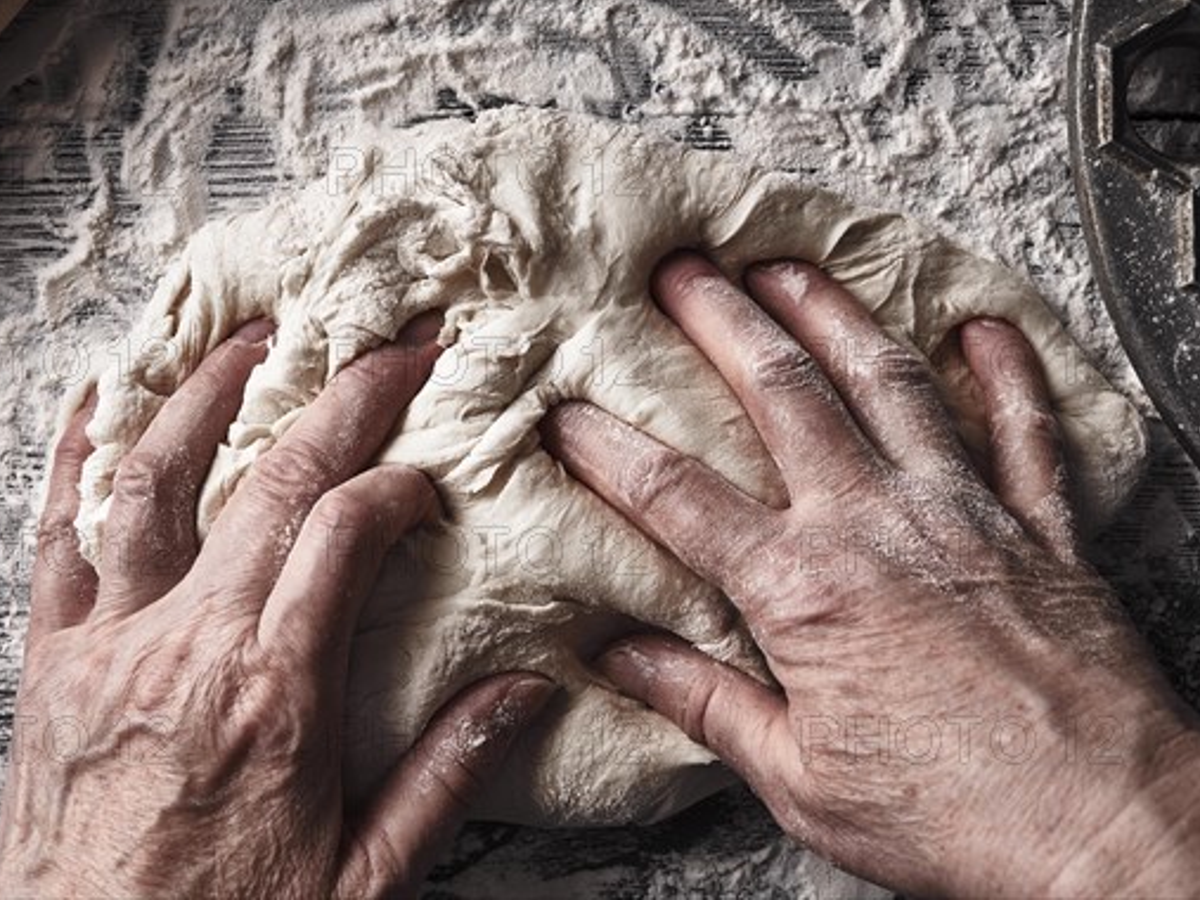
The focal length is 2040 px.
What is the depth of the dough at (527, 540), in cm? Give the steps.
Edge pixels: (85, 467), (1141, 467)
Real span: about 24.3 cm
Span in the image = 1141 - 85 = 1056 px
Distance = focal length * real span / span in the image = 2040 * 24.3 / 1056 = 46.9 cm
